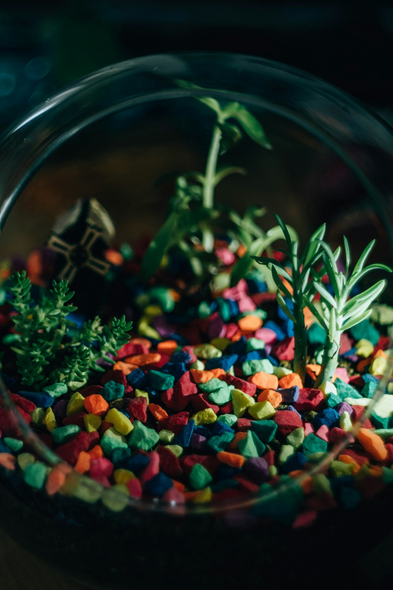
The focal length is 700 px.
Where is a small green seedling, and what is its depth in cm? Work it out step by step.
Position in the image: (296, 286)
Edges: (277, 215), (303, 380)
Span in the image = sqrt((303 - 277)^2 + (380 - 215)^2) = 167 px
True span: about 6.0 cm
Depth = focal length * true span / span in the image = 700 * 6.0 / 167 = 25.1 cm
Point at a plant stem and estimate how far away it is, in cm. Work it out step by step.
Position in the image: (210, 183)
Edges: (205, 249), (215, 124)
Span in the image = sqrt((215 - 205)^2 + (249 - 124)^2) = 125 px
True span: about 5.5 cm
Depth = focal length * true span / span in the image = 700 * 5.5 / 125 = 30.8 cm
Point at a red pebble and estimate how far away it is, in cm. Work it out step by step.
Position in the image: (201, 460)
Edges: (180, 462), (221, 463)
Span in the image = sqrt((221 - 180)^2 + (463 - 462)^2) = 41 px
True span: about 1.3 cm
Depth = focal length * true span / span in the image = 700 * 1.3 / 41 = 22.2 cm
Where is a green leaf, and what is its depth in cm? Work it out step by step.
Position in the image: (158, 247)
Edges: (142, 279), (176, 212)
Span in the image = sqrt((176 - 142)^2 + (279 - 212)^2) = 75 px
True span: about 3.1 cm
Depth = focal length * true span / span in the image = 700 * 3.1 / 75 = 28.9 cm
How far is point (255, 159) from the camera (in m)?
0.335
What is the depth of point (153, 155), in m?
0.356
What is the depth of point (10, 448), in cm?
22.4
